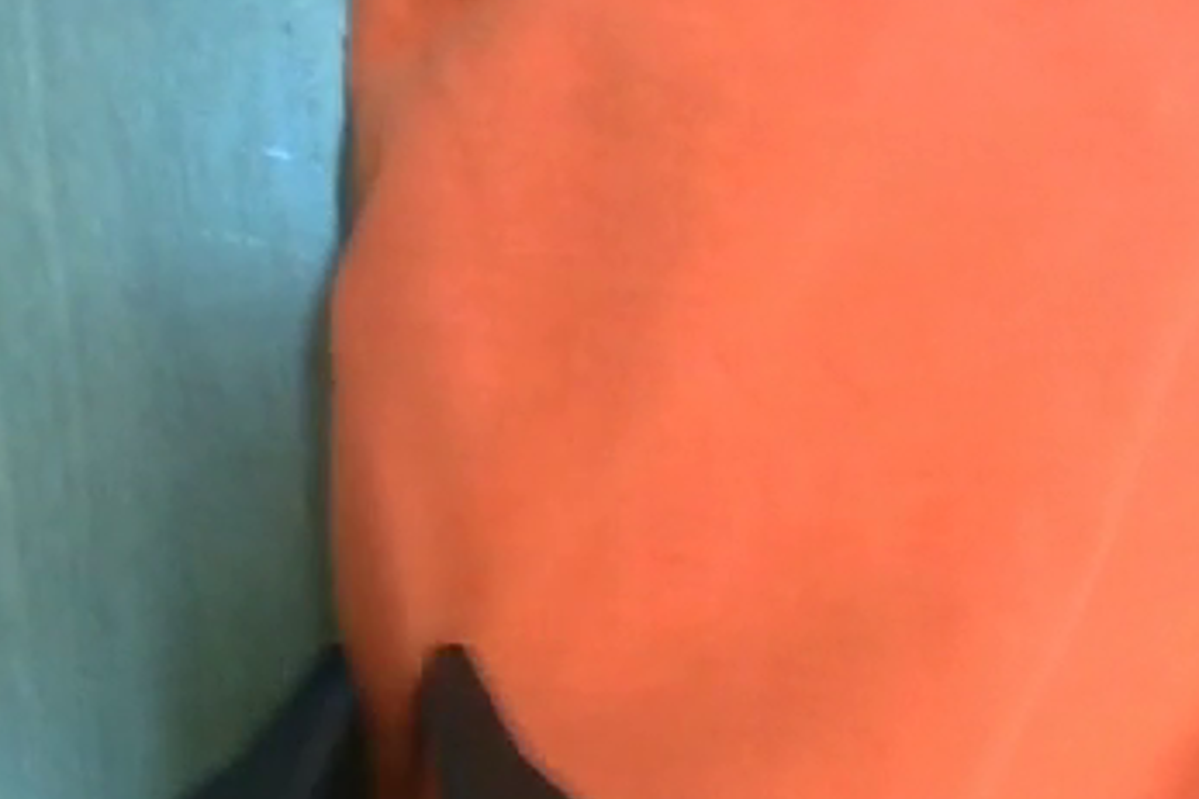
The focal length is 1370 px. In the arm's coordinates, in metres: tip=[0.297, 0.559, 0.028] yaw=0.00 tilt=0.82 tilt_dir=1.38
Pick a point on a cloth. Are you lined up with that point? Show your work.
Cloth: pixel (938, 292)
Going straight down, the gripper lands at: (394, 678)
Offset right in the picture ≈ 0.057 m
Offset up in the picture ≈ 0.041 m
Picture right, in the arm's axes = (cos(yaw), sin(yaw)) = (cos(0.00), sin(0.00)) = (1.000, 0.000)
Picture up, in the arm's axes = (-sin(yaw), cos(yaw)) = (0.000, 1.000)
Move = offset right × picture right + offset up × picture up = 0.057 × (1.000, 0.000) + 0.041 × (0.000, 1.000) = (0.057, 0.041) m
Goal = tip + move = (0.297, 0.559) + (0.057, 0.041) = (0.354, 0.600) m
Distance to move = √(0.057² + 0.041²) = 0.070 m
Lined up (within 0.02 m)? 0.070 ≥ 0.02, so no
